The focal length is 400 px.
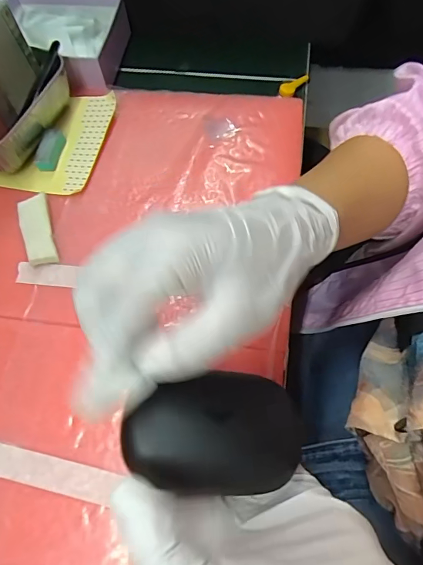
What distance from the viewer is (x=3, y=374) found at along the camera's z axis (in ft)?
0.954

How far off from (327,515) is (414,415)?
0.062 m

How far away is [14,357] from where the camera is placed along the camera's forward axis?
296 millimetres

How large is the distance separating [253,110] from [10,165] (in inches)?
9.28

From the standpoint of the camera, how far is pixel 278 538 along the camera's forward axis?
16.6 centimetres

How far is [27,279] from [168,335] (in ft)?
0.670

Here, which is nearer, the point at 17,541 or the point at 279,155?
the point at 17,541

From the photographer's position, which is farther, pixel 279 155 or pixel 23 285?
pixel 279 155

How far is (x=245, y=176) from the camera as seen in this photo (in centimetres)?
36.7

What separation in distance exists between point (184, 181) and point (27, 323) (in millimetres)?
179

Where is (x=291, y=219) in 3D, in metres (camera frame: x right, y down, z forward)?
(0.039, -0.030, 0.195)

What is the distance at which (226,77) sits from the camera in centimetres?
44.0

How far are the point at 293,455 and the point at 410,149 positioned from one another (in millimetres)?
212

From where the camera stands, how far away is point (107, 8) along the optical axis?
17.54 inches

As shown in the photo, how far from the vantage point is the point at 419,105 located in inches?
10.79

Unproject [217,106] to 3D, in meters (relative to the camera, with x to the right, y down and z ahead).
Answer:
(0.006, -0.177, 0.404)

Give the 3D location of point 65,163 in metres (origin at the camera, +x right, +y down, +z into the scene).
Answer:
(-0.137, -0.111, 0.374)

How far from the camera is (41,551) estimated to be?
24.3cm

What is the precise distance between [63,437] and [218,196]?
0.228 m

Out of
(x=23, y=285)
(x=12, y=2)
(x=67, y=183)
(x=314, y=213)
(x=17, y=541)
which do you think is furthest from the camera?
(x=12, y=2)

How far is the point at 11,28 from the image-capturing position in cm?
33.4

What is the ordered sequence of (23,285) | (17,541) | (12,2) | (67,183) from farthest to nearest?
(12,2)
(67,183)
(23,285)
(17,541)

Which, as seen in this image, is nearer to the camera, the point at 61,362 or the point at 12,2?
the point at 61,362
